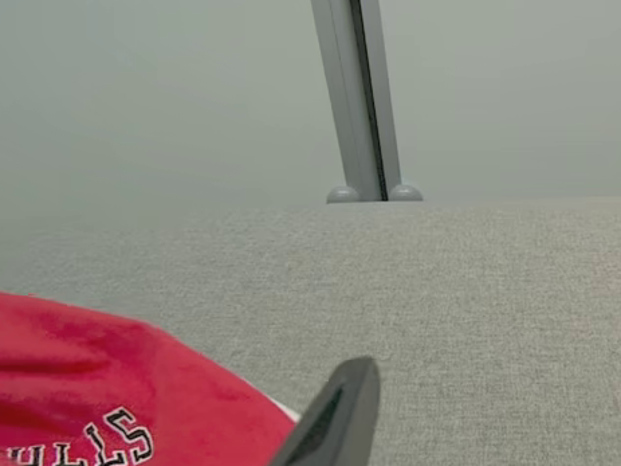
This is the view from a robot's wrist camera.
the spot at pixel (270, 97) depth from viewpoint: 787 mm
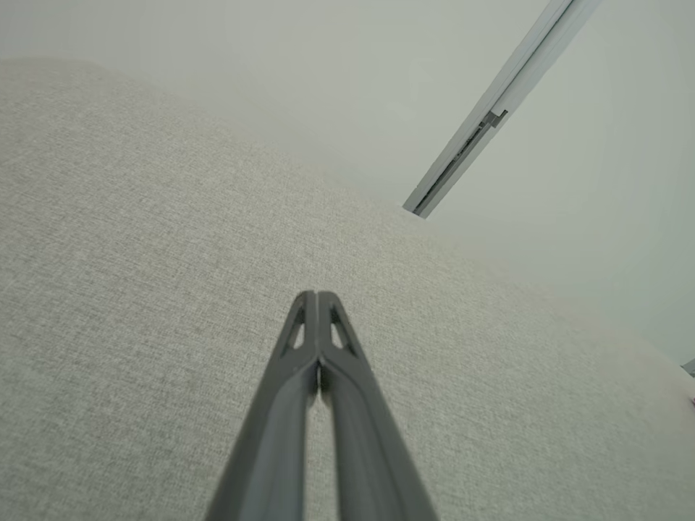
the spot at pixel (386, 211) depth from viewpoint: 422 mm
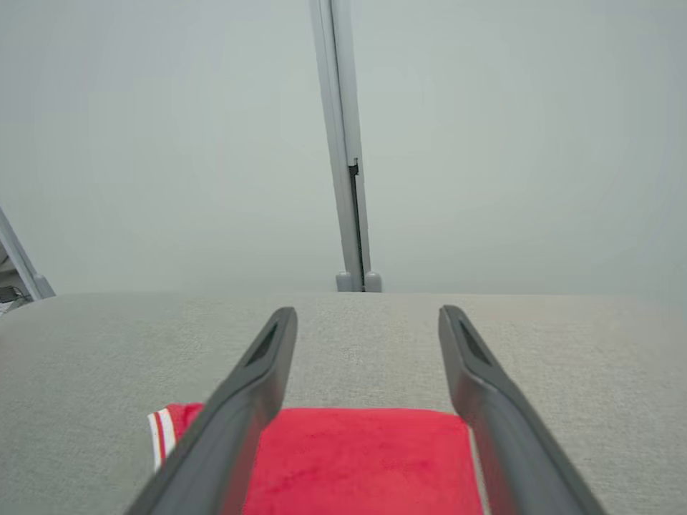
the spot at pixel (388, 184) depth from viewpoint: 765 mm
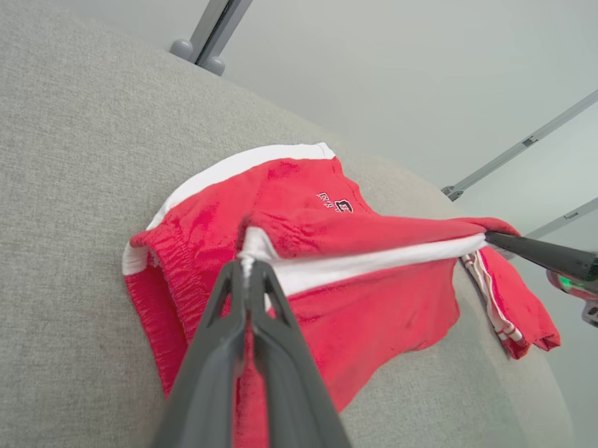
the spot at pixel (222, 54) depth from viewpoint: 722 mm
